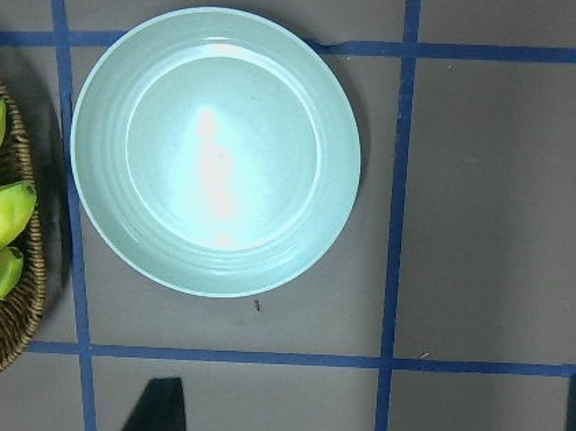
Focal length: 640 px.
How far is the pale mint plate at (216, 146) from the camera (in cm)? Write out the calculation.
Real size ≈ 19.6 cm
Edges: (71, 152), (359, 152)
Apparent size = 359 - 71 = 288 px
Depth = focal length · real size / apparent size = 640 · 19.6 / 288 = 43.6 cm
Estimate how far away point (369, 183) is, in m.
0.461
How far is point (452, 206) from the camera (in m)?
0.464
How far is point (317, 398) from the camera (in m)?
0.515
